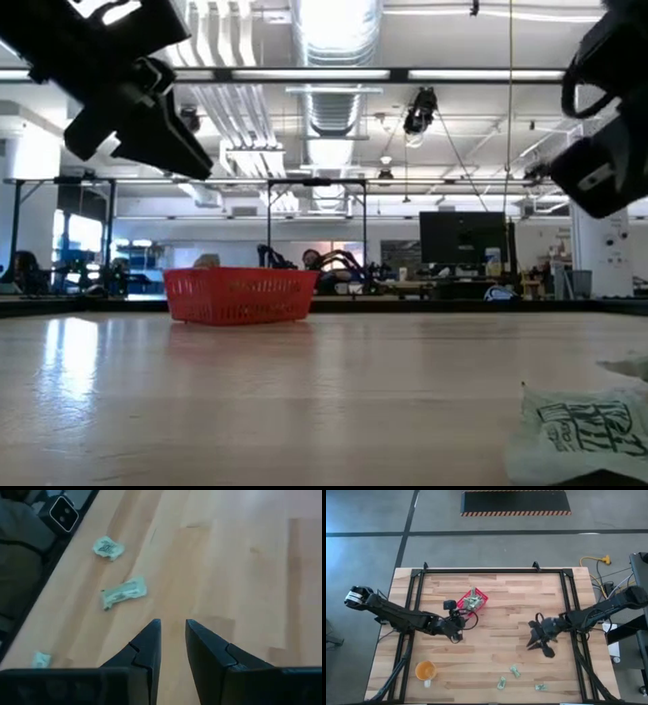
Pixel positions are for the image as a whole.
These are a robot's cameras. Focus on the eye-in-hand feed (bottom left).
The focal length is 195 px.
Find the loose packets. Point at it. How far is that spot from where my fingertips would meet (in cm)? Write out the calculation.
Where the fingertips would meet: pixel (177, 629), depth ~ 10.9 cm
Loose packets: pixel (123, 592), depth ~ 23.3 cm
Ahead = object depth - fingertip depth = 23.3 - 10.9 = 12.4 cm
Right of the fingertips ~ -5.2 cm
Down from the fingertips ~ -2.3 cm
Straight-line distance = sqrt(ahead**2 + right**2 + down**2) = sqrt(12.4**2 + (-5.2)**2 + (-2.3)**2) = 13.6 cm
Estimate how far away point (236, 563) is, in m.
0.22
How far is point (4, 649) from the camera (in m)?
0.26
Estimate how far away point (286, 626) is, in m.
0.17
